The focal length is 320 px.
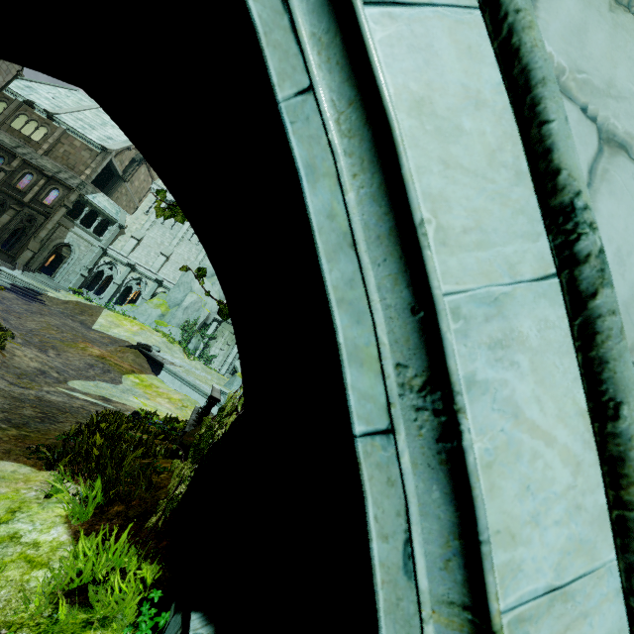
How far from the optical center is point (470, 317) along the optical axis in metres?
0.55

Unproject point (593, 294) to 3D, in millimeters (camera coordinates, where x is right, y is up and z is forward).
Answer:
(503, 41, 576)

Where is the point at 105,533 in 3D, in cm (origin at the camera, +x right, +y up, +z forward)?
(-248, -253, 371)

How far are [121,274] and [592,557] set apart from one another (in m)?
40.3

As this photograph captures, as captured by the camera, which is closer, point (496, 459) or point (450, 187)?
point (496, 459)

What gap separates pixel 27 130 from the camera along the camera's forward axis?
37.8 meters

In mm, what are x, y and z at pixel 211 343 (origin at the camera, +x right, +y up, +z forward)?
(-12033, -2994, 36156)

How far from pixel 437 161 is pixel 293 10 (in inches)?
15.5

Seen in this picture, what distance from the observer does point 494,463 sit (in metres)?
0.53

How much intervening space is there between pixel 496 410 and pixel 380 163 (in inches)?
18.9

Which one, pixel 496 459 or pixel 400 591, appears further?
pixel 400 591

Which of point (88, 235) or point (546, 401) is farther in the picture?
point (88, 235)

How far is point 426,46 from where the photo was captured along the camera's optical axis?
588 mm

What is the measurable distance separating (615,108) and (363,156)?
69cm

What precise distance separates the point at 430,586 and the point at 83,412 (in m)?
10.7

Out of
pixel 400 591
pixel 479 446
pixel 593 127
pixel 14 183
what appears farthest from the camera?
pixel 14 183

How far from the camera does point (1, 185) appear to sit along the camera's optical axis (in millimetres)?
29234

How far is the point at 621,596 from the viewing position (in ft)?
1.88

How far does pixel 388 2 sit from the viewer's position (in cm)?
57

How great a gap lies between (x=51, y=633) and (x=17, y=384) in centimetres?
873

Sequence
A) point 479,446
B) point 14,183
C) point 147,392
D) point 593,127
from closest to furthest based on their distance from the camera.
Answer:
point 479,446, point 593,127, point 147,392, point 14,183

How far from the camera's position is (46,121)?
105 ft

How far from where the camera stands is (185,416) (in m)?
13.8
